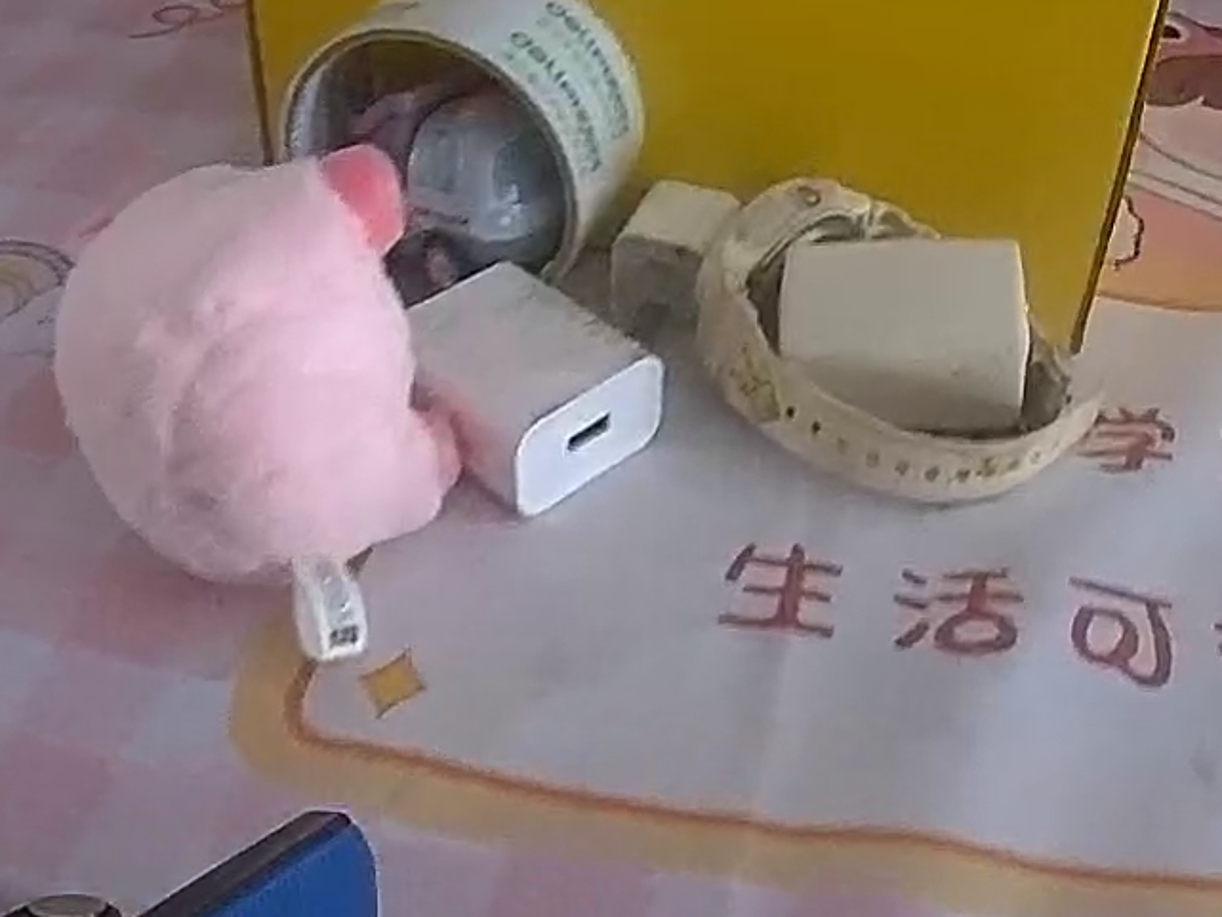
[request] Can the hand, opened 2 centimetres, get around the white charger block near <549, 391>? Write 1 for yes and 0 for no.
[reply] 0
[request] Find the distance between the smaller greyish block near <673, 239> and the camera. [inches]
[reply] about 13.5 inches
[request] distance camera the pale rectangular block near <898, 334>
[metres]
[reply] about 0.306 metres
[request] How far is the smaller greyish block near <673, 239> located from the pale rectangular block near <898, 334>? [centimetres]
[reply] about 7.0 centimetres
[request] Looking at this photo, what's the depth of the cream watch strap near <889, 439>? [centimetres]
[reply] about 30.6 centimetres
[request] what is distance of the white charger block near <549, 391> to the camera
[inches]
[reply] about 11.7 inches
